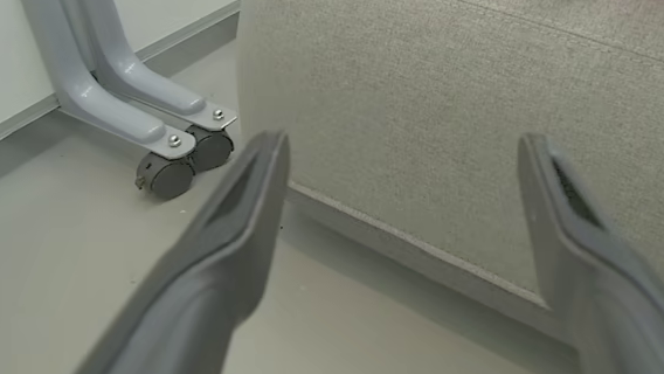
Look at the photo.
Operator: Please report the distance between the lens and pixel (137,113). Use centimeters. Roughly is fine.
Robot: Around 70 centimeters.
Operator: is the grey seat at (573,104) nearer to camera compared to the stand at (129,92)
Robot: Yes.
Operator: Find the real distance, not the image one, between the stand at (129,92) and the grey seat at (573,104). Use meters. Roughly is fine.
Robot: approx 0.58 meters
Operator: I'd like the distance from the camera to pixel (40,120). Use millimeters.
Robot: Approximately 809 millimeters.
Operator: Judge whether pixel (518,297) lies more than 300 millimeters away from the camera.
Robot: Yes.
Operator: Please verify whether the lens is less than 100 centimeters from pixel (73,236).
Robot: Yes.
